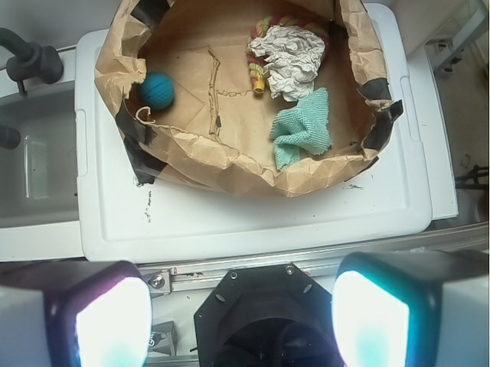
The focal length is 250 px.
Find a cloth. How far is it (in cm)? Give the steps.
Pixel: (302, 130)
Endpoints: (293, 107), (311, 154)
Size in the image = sqrt((311 - 293)**2 + (154 - 107)**2) = 50 px
Physical size ~ 5.4 cm
Depth = focal length * physical size / size in the image = 250 * 5.4 / 50 = 27.0 cm
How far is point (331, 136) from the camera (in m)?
0.290
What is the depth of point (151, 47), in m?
0.308
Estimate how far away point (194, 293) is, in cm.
28.6
